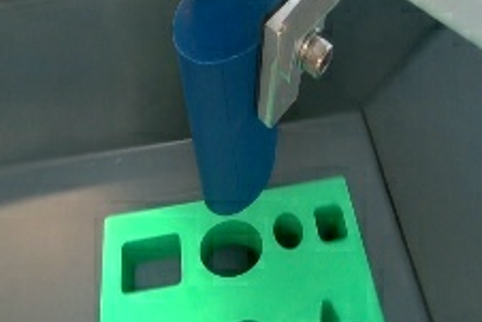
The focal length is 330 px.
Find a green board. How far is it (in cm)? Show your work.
Location: (291, 271)
Edges: (101, 291), (374, 291)
Span in pixels = 374 − 101 = 273 px
Physical span ≈ 23.0 cm
Depth = focal length × physical span ÷ span in pixels = 330 × 23.0 ÷ 273 = 27.8 cm
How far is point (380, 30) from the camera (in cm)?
35.4
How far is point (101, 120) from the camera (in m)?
0.37
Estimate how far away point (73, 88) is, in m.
0.35
